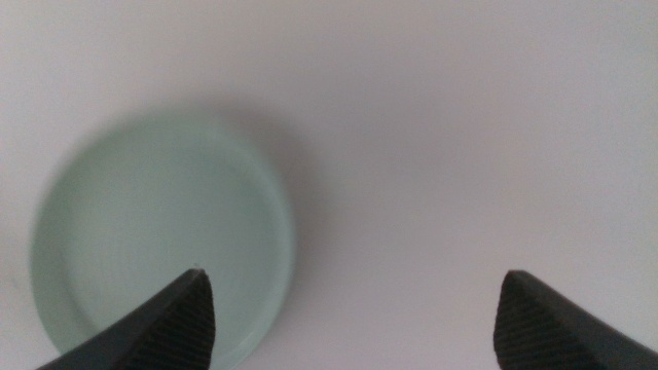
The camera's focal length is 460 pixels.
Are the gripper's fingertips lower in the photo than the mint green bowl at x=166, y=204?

Yes.

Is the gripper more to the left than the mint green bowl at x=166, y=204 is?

No.

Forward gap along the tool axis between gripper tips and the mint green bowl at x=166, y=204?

Around 9.1 inches.

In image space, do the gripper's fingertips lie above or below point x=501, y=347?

Above.

